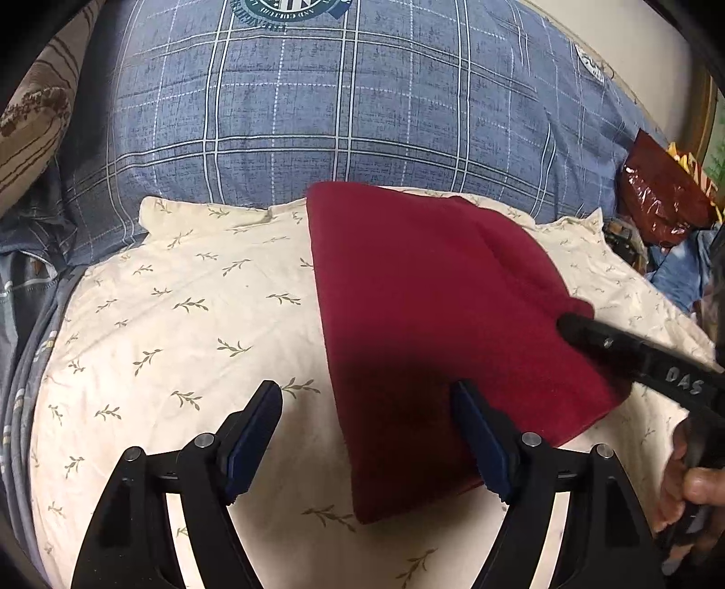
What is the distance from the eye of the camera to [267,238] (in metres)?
0.253

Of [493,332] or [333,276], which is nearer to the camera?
[493,332]

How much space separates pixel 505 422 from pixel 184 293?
228 millimetres

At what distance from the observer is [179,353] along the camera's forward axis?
0.155 meters

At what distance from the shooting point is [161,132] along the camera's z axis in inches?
8.22

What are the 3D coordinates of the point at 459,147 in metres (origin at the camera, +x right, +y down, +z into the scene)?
(0.124, -0.209, 0.308)

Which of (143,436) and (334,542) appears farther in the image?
(143,436)

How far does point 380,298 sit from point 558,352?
4.38 inches

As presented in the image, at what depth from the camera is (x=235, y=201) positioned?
285 mm

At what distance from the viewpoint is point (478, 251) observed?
0.629 feet

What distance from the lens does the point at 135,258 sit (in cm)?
22.0

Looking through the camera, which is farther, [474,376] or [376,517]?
[474,376]

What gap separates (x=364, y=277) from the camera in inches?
6.41

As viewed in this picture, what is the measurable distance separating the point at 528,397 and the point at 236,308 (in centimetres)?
19.2

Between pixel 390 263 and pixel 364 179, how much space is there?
18.6 centimetres

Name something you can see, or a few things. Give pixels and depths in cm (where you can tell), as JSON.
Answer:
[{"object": "shiny red foil bag", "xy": [662, 195]}, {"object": "dark red garment", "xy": [435, 317], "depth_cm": 14.6}, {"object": "cream pillow", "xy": [181, 317], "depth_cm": 17.4}, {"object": "blue plaid bedcover", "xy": [340, 100], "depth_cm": 25.5}]

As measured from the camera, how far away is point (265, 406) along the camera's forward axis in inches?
3.73

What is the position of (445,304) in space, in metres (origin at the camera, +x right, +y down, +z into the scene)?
(0.045, -0.002, 0.152)
